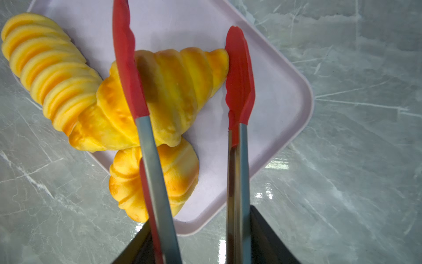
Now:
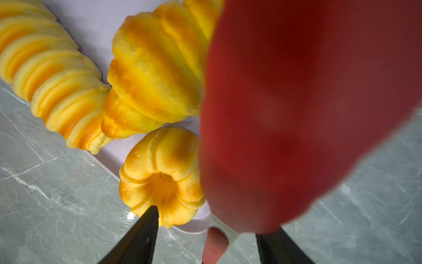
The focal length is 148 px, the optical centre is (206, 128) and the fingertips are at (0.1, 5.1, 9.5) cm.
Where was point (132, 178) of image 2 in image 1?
[119, 173]
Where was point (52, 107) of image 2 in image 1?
[58, 108]
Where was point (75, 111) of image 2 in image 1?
[76, 111]
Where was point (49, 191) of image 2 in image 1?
[53, 190]
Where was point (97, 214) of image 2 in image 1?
[94, 214]
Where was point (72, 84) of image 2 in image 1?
[76, 89]
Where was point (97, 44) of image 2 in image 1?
[102, 58]
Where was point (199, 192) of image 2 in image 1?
[179, 188]
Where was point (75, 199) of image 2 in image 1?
[75, 198]
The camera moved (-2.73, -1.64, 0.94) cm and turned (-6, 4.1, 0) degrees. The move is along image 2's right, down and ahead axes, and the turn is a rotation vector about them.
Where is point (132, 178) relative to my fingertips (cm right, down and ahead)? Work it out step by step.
In image 1: (119, 173)
Lens distortion: small
With the camera's turn undone = (119, 173) rotated by (6, -4.1, 0) degrees = (107, 158)
Parallax in x = 107 - 132 = -25 px
Pixels from centre = 107 - 206 = -99 px
Depth = (focal length * move right - pixels from centre * move ahead) / parallax = (148 * (-2.73) - (-99) * 0.94) / (-25) = (-404.04 - (-93.06)) / (-25) = -310.98 / (-25) = 12.4 cm
Right of the camera ~ -6.2 cm
Down from the camera ~ 3.9 cm
From the fingertips = (right, down, depth) - fingertips = (-6.2, 3.9, 12.4) - (0.1, 5.1, 9.5) = (-6.3, -1.2, 2.9) cm
Between the fingers? no
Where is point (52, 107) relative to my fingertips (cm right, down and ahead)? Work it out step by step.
In image 1: (58, 108)
Lens distortion: small
With the camera's turn undone = (58, 108) rotated by (6, -4.1, 0) degrees = (32, 90)
Parallax in x = 32 - 52 = -20 px
Pixels from centre = 32 - 206 = -174 px
Depth = (focal length * move right - pixels from centre * move ahead) / parallax = (148 * (-2.73) - (-174) * 0.94) / (-20) = (-404.04 - (-163.56)) / (-20) = -240.48 / (-20) = 12.0 cm
Right of the camera = (x - centre x) * depth / focal length = (52 - 206) * 12.0 / 148 = -12.5 cm
Down from the camera = (y - centre y) * depth / focal length = (107 - 128) * 12.0 / 148 = -1.7 cm
From the fingertips = (right, down, depth) - fingertips = (-12.5, -1.7, 12.0) - (0.1, 5.1, 9.5) = (-12.6, -6.8, 2.5) cm
Between the fingers? no
